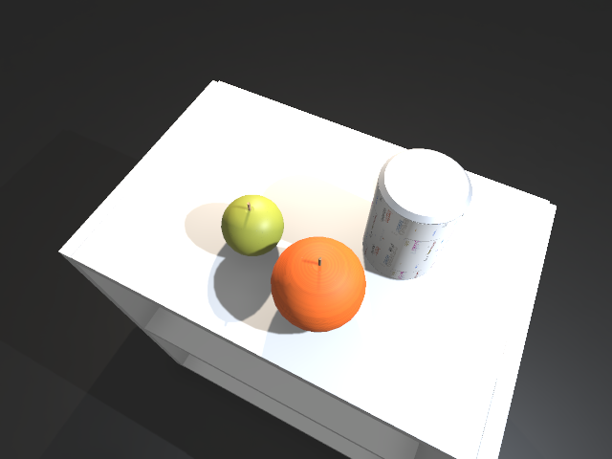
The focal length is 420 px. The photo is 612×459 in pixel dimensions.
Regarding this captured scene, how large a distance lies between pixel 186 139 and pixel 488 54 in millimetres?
1161

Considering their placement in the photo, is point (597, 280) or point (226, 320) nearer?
point (226, 320)

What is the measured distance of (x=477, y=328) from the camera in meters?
0.384

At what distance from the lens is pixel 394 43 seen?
1.332m

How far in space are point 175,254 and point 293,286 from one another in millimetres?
151

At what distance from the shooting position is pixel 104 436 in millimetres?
758

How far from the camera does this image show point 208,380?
806 mm

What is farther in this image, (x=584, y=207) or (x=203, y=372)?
(x=584, y=207)

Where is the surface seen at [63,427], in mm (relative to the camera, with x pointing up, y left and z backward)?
(-360, 439, -765)

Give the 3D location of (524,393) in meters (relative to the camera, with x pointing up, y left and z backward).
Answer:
(-0.311, -0.415, -0.801)

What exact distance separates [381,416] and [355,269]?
123mm

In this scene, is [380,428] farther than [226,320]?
Yes

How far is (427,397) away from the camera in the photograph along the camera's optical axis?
353 millimetres

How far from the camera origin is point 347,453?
2.410 ft

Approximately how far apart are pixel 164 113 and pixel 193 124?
0.734 metres

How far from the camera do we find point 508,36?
4.442 feet

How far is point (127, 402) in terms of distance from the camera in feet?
2.586
